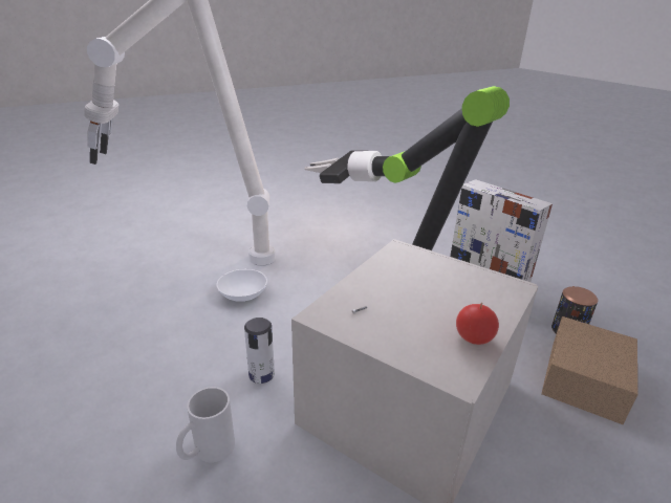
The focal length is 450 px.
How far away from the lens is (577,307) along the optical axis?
1010 millimetres

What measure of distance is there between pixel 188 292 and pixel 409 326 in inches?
27.61

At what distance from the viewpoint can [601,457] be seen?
0.786 metres

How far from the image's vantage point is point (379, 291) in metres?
0.786

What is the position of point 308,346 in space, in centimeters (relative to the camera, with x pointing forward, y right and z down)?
(71.6, -4.2, 15.1)

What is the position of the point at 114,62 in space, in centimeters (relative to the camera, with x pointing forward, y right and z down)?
(101.5, -49.7, -42.6)

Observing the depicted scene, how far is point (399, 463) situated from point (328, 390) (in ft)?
0.512

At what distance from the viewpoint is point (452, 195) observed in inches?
37.36

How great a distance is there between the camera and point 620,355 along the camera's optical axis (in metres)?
0.894

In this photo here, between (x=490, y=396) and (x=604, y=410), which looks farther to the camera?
(x=604, y=410)

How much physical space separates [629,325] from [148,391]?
1123 mm

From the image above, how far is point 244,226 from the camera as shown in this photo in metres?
1.540

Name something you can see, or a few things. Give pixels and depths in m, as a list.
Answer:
- box [499,228]: 1.066 m
- mug [209,430]: 0.721 m
- can [575,306]: 1.012 m

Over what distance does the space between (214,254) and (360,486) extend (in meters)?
0.849

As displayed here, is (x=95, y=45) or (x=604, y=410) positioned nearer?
(x=604, y=410)

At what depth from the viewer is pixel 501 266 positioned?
3.592 ft

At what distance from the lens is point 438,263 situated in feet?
2.873

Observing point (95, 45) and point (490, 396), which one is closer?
point (490, 396)
